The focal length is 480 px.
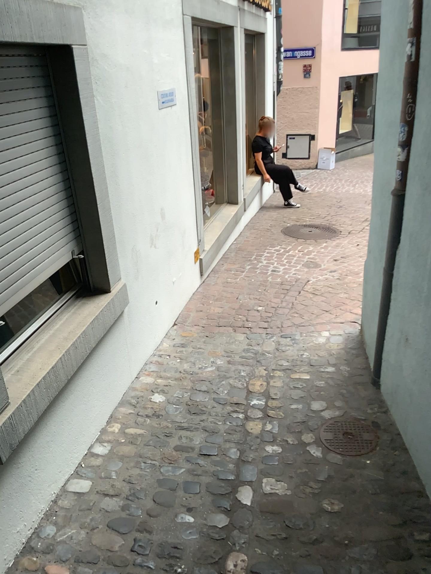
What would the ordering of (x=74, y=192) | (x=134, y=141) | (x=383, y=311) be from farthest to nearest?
(x=134, y=141), (x=383, y=311), (x=74, y=192)

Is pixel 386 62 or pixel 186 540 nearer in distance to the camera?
pixel 186 540

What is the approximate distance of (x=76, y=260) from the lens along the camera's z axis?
7.81 feet

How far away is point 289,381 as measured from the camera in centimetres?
286

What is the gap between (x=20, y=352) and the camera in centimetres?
195

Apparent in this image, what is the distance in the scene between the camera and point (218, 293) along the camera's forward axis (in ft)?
13.6

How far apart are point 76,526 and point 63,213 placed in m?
1.33

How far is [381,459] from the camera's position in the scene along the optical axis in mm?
2178

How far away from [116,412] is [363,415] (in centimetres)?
131

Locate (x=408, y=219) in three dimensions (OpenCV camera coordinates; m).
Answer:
(0.86, -0.27, 2.11)

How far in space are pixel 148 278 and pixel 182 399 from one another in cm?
81

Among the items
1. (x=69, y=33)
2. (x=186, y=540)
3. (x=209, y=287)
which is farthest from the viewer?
(x=209, y=287)

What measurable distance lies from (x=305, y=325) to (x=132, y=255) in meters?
1.45

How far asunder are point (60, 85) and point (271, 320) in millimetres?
2241

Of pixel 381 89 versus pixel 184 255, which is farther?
pixel 184 255

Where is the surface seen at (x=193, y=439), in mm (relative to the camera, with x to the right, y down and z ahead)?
(-108, 797, 2393)

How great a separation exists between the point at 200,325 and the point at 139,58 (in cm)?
186

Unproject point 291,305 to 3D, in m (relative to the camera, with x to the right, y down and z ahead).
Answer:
(0.63, 0.20, 3.88)

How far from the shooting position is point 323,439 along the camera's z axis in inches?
92.4

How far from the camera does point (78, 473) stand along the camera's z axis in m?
2.15

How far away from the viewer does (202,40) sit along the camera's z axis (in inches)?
189

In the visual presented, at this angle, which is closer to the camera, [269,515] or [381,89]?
[269,515]

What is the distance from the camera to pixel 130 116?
2662mm
